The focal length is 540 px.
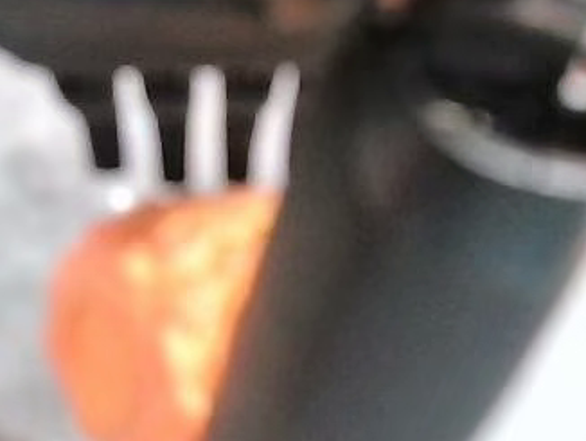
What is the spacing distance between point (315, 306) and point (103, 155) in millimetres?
92

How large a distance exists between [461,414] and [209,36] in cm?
5.2

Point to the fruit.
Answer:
[150, 342]

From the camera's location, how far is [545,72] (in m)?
0.06

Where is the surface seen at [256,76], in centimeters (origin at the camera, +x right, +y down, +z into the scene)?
(-0.9, -3.2, 12.1)

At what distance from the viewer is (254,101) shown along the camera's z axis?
0.13 m

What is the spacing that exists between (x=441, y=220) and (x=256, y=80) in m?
0.08

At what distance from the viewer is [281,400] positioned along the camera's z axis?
69mm

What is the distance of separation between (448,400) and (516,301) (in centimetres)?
1.5

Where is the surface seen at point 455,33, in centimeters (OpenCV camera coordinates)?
(1.5, -1.7, 5.4)

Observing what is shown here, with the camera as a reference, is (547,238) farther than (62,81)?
No

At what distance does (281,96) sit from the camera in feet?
0.44

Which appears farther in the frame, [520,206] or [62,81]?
[62,81]

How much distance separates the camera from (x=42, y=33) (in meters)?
0.06

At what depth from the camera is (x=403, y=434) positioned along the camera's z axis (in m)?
0.07

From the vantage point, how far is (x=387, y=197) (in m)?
0.05

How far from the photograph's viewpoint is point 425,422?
66mm
